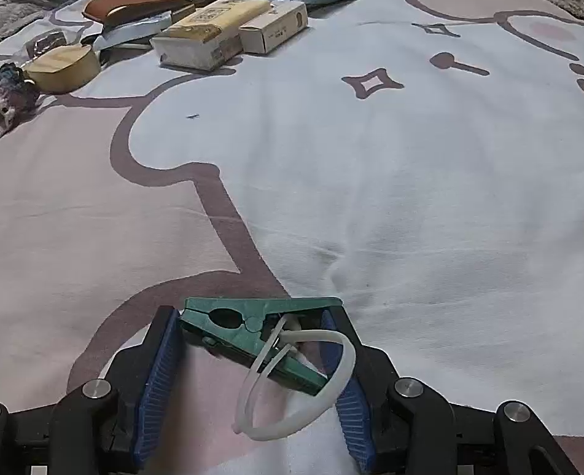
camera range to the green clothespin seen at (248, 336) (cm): 10.6
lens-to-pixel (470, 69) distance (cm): 18.9
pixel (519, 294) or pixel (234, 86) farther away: pixel (234, 86)
